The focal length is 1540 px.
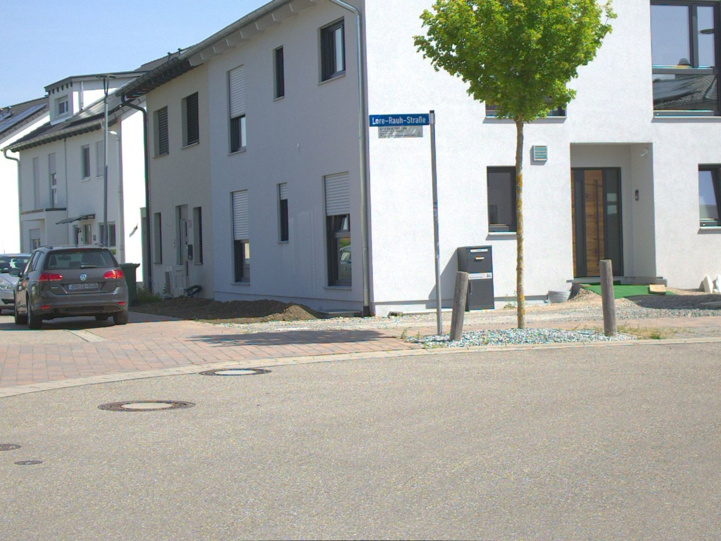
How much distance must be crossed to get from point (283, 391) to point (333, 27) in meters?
15.8

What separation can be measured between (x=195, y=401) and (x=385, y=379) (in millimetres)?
2366

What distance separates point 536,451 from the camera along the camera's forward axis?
35.2 ft

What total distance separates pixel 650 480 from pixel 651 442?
65.7 inches

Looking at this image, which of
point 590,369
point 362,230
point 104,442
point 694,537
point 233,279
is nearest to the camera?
point 694,537

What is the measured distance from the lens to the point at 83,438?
455 inches

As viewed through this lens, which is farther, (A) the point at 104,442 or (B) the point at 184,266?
(B) the point at 184,266

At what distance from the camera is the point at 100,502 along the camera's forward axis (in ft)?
28.9

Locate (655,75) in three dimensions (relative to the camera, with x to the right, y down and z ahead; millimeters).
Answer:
(5453, -3567, 28521)

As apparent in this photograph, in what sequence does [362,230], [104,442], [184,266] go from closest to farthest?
[104,442]
[362,230]
[184,266]

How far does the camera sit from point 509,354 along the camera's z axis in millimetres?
18238

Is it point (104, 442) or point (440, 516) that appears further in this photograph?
point (104, 442)

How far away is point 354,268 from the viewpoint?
97.3 feet

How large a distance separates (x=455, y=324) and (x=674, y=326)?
3.61 metres

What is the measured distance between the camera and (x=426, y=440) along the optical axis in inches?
443

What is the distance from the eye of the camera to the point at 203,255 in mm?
39776

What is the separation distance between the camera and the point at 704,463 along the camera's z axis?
33.6 ft

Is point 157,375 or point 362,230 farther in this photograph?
point 362,230

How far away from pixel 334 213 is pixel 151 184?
75.6 ft

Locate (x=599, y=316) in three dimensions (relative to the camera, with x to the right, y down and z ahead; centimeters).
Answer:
(372, 72, 2406)

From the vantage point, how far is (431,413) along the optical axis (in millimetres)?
12831

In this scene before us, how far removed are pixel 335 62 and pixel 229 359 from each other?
42.1 feet

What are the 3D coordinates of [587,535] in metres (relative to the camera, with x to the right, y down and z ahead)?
(1.16, 1.35, 7.89)
